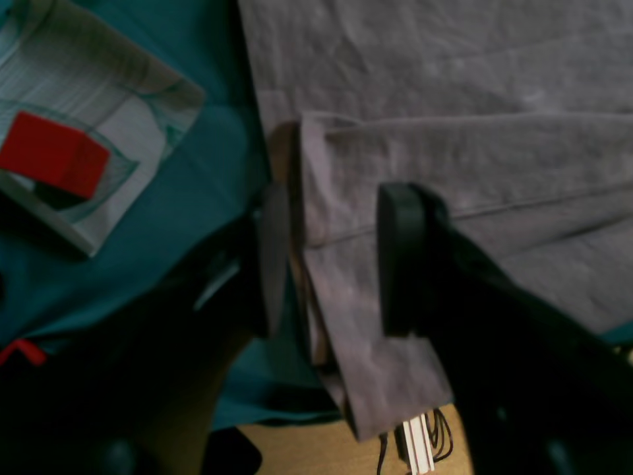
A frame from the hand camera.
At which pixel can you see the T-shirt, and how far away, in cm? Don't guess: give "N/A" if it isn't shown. x=509, y=99, 21.9 centimeters
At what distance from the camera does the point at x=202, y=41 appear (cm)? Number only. 21.9
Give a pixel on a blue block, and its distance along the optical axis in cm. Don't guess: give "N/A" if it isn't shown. N/A
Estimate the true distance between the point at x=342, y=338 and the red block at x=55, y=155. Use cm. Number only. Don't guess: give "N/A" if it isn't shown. 16.9
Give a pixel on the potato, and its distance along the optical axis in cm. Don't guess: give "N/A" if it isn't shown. N/A
